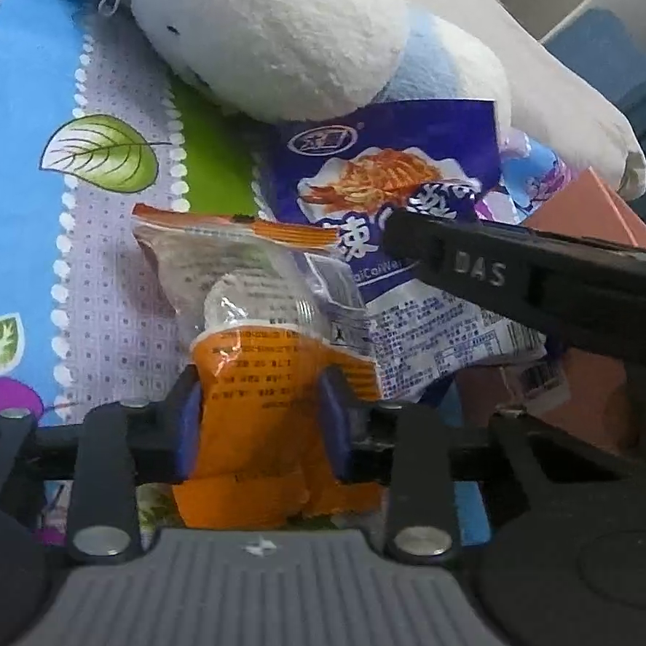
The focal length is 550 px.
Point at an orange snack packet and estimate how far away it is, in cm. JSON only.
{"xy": [266, 302], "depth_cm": 15.9}
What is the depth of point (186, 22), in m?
0.212
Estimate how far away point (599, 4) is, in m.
1.567
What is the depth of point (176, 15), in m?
0.213
